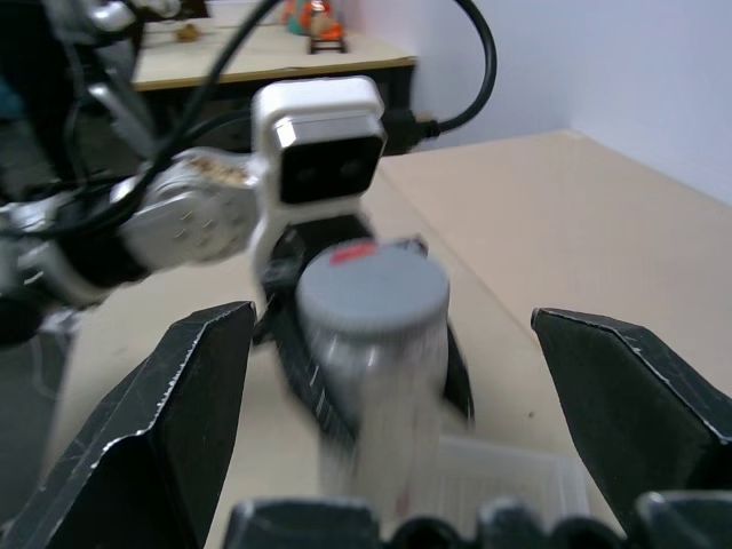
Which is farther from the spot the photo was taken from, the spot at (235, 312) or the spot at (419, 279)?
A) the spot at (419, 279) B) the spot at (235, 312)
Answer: A
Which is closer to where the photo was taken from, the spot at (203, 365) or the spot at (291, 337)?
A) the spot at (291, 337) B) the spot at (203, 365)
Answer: B
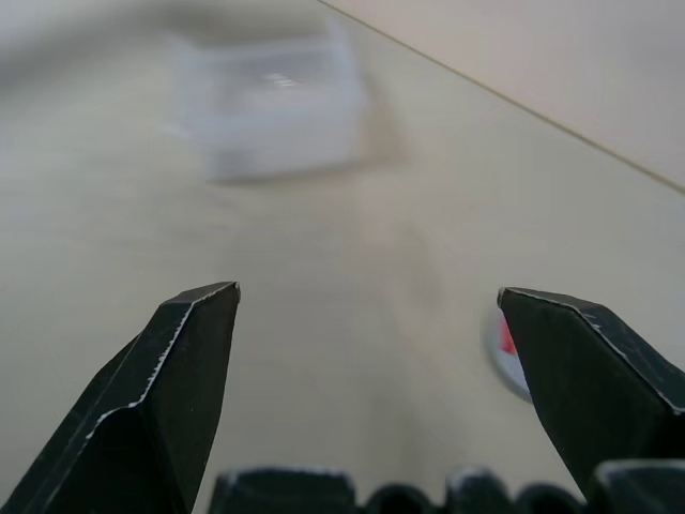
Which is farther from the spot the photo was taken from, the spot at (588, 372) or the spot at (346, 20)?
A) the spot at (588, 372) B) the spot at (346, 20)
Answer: B
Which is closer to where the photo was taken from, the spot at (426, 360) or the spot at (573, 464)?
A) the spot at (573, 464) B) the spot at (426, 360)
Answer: A
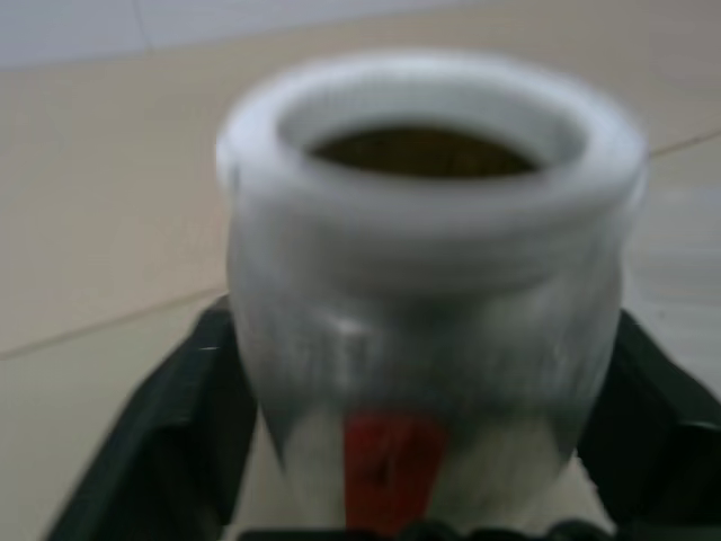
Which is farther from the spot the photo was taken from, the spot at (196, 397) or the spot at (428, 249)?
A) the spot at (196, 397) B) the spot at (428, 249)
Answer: B
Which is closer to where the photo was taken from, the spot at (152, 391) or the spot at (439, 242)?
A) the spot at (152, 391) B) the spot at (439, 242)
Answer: A
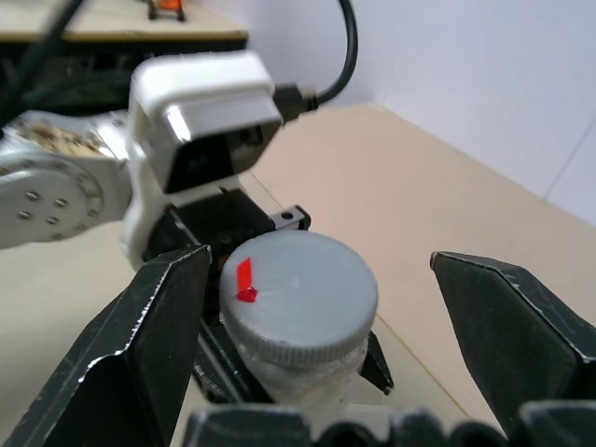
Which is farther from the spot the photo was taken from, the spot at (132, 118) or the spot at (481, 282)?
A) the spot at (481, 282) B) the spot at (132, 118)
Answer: B
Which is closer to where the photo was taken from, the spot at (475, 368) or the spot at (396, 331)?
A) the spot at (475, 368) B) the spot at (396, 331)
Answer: A
